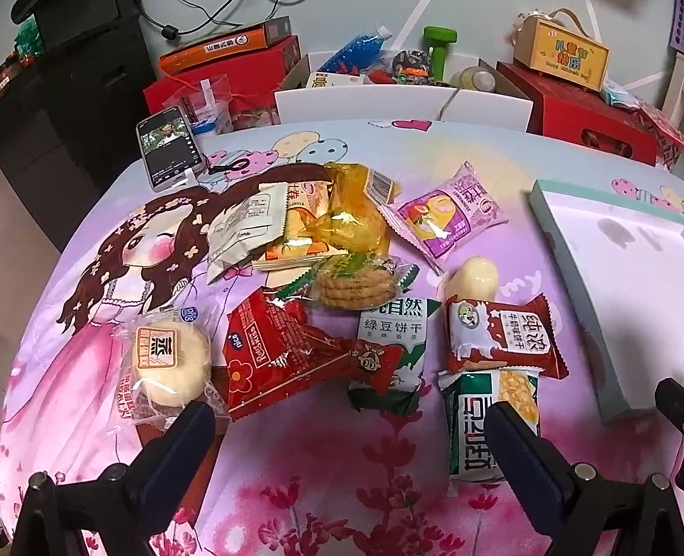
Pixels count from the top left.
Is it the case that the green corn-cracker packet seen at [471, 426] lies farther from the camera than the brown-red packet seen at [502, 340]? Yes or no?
No.
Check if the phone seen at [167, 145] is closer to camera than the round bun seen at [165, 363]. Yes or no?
No.
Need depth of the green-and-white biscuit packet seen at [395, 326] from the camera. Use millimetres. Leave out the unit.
188
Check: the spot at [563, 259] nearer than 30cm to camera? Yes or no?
Yes.
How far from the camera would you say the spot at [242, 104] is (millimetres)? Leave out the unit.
547
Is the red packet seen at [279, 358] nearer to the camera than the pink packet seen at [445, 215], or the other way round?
red packet
